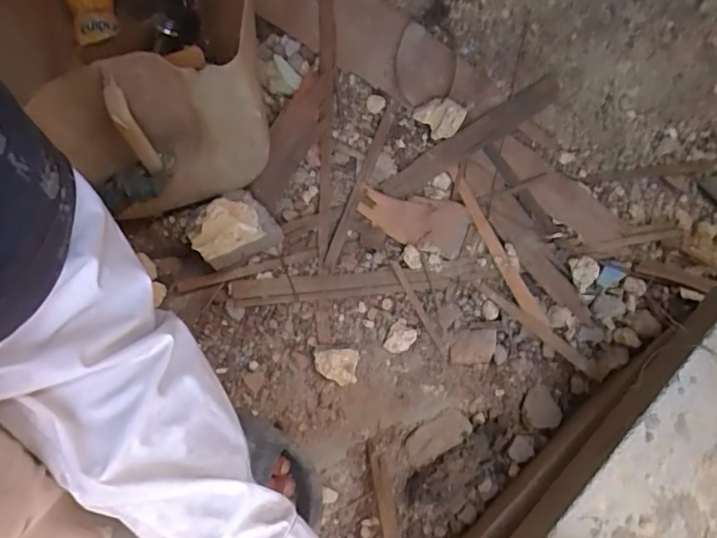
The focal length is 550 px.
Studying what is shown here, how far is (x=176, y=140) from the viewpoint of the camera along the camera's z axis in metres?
0.552

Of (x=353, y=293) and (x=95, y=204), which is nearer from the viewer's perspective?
(x=95, y=204)

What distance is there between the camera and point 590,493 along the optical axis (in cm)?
43.6

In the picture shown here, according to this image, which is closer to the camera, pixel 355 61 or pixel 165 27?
pixel 165 27

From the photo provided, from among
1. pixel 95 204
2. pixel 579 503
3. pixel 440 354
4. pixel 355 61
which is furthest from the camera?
pixel 355 61

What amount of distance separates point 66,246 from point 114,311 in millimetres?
51

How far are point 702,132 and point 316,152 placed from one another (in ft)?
1.528

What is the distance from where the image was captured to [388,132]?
2.259 ft

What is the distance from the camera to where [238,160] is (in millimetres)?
574

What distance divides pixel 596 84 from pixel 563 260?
227 mm

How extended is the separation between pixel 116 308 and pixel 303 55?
1.662ft

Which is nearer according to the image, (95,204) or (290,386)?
(95,204)

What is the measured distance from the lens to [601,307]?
1.962 ft

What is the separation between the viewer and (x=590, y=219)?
0.639m

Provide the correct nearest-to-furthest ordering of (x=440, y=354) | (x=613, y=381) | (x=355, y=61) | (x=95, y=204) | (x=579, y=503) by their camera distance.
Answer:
(x=95, y=204) → (x=579, y=503) → (x=613, y=381) → (x=440, y=354) → (x=355, y=61)

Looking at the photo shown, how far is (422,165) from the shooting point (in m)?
0.676

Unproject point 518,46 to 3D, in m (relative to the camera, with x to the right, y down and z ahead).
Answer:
(0.202, -0.279, 0.684)

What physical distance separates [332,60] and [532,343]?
0.427 metres

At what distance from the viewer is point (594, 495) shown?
436mm

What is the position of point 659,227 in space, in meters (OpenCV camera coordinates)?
(0.350, -0.048, 0.631)

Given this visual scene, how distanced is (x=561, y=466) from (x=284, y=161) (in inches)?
17.87

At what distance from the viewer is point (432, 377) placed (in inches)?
23.96

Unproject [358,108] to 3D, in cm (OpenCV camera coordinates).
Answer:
(0.0, -20.5, 69.9)
